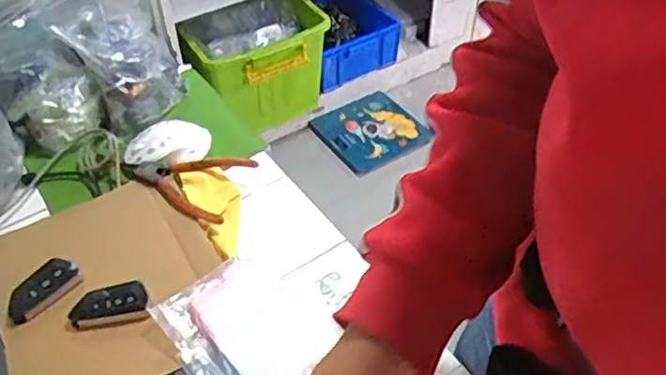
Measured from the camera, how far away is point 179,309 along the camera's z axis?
0.55 m

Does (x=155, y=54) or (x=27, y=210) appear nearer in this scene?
(x=27, y=210)

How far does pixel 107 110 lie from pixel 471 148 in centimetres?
53.0

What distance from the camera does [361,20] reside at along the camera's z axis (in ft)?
6.19

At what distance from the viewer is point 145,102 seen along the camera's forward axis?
29.49 inches

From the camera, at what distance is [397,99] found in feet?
6.15

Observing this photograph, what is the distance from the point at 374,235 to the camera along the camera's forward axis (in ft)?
1.18

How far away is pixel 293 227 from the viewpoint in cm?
65.8

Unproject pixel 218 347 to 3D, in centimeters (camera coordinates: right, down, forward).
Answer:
(-10.0, 13.9, 53.8)

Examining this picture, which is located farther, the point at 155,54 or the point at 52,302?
the point at 155,54

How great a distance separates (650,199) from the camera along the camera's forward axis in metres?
0.20

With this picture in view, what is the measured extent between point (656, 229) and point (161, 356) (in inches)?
17.68

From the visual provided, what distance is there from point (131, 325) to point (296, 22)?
47.62 inches

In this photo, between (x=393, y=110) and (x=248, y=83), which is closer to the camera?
(x=248, y=83)

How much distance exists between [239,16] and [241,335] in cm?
122.1

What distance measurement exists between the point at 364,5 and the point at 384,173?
1.952ft

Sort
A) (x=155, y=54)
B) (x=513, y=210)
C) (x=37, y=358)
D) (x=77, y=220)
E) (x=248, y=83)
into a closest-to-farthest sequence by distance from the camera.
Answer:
(x=513, y=210) < (x=37, y=358) < (x=77, y=220) < (x=155, y=54) < (x=248, y=83)

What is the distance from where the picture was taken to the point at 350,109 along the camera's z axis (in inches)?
72.36

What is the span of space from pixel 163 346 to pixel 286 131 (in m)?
1.24

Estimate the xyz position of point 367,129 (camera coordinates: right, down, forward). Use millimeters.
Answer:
(98, -165, 1788)

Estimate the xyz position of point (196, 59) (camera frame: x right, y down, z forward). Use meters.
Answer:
(-0.316, -0.297, 1.444)

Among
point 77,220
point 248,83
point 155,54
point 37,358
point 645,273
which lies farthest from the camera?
point 248,83

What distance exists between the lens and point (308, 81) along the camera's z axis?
166.6cm
